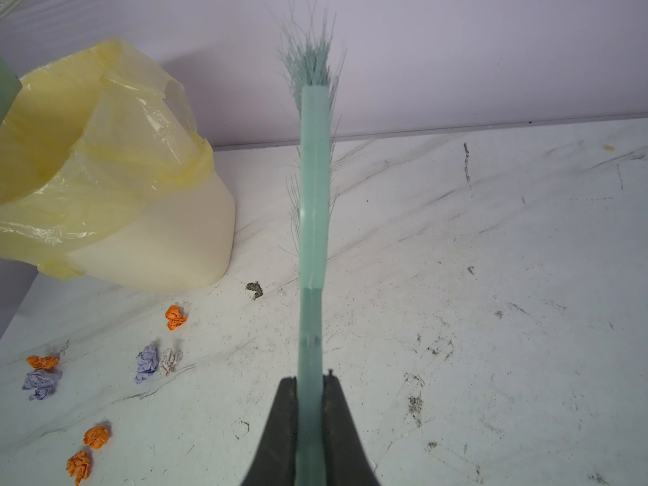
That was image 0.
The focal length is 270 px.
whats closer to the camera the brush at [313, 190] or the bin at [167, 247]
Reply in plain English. The brush at [313, 190] and the bin at [167, 247] differ in depth, and the closer of them is the brush.
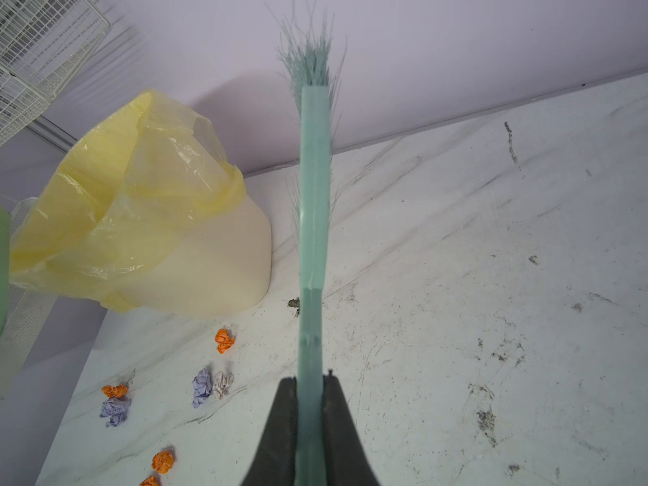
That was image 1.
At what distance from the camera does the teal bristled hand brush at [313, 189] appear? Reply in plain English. The distance between the lens and the teal bristled hand brush at [313, 189] is 92 mm.
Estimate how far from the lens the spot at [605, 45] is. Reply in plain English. The z-distance from the camera to the spot at [605, 45] is 361 mm.
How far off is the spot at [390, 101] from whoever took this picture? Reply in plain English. The spot at [390, 101] has a depth from the camera of 455 mm.
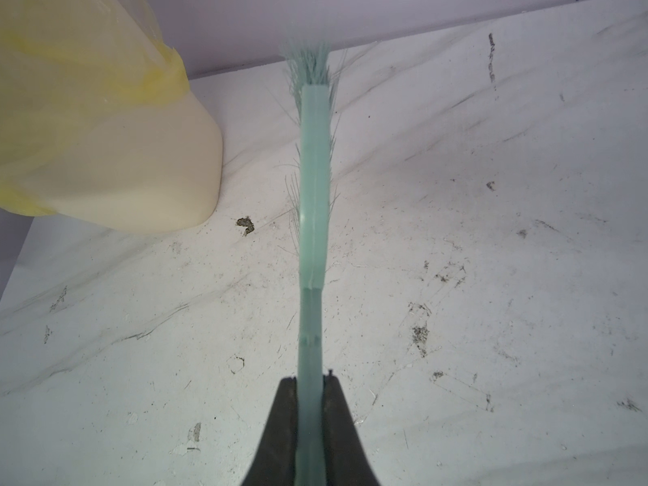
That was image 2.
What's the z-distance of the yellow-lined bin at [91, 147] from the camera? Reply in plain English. The distance from the camera to the yellow-lined bin at [91, 147] is 230 mm.
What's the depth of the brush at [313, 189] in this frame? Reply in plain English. The distance between the lens and the brush at [313, 189] is 90 mm.
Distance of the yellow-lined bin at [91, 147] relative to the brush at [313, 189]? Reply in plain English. The segment joining the brush at [313, 189] and the yellow-lined bin at [91, 147] has a length of 257 mm.
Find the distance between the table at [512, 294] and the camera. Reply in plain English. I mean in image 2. The range from the camera to the table at [512, 294] is 276 mm.
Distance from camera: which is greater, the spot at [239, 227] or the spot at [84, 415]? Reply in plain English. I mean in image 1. Of the spot at [239, 227] and the spot at [84, 415], the camera is farther from the spot at [84, 415].
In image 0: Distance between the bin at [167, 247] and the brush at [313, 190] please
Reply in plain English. Measured point to point, the bin at [167, 247] and the brush at [313, 190] are 299 mm apart.
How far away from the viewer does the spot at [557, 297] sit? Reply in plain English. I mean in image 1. The distance between the camera and the spot at [557, 297] comes out to 302 mm.
